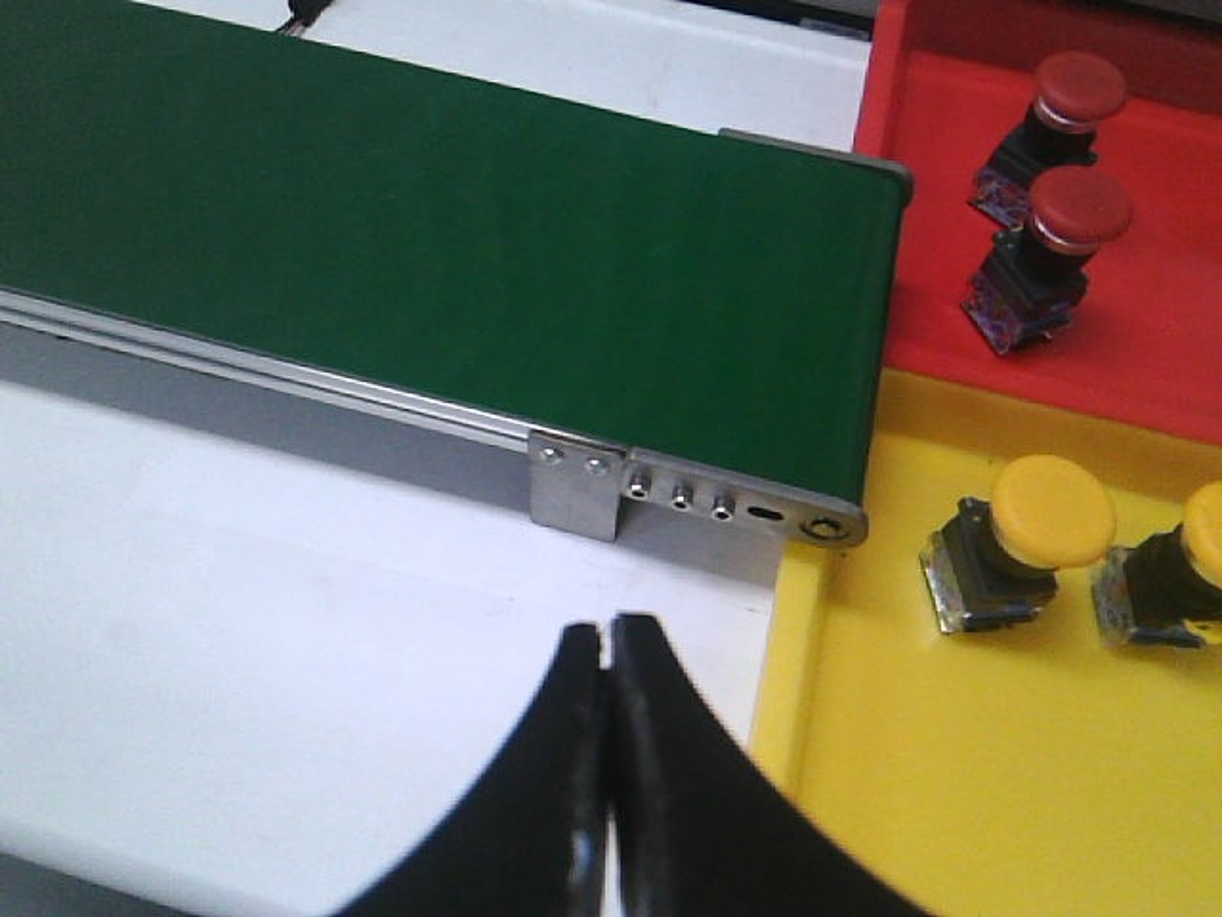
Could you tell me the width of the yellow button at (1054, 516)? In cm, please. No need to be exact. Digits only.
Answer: 4
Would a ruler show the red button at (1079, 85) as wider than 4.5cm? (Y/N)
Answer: N
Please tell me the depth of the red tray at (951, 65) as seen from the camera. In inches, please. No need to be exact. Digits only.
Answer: 20
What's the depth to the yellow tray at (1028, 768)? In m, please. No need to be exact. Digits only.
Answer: 0.32
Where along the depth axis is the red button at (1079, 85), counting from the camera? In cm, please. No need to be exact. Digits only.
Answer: 38
